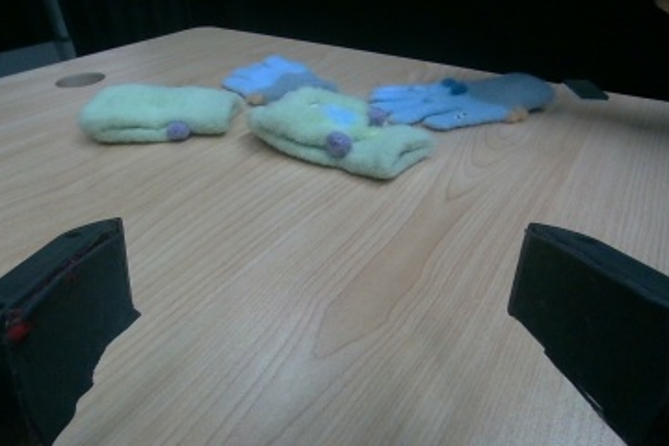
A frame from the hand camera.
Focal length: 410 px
<question>What is the longest dimension of the green mitten located at x=318, y=125 in metres? Leave out the unit.</question>
<answer>0.118</answer>
<question>What's the distance between the green mitten located at x=318, y=125 and the blue mitten located at x=454, y=104 in metres? Leave out the unit.</question>
<answer>0.126</answer>
<question>Which is closer to where the photo was taken from, the green mitten located at x=318, y=125 or the blue mitten located at x=454, y=104?</question>
<answer>green mitten</answer>
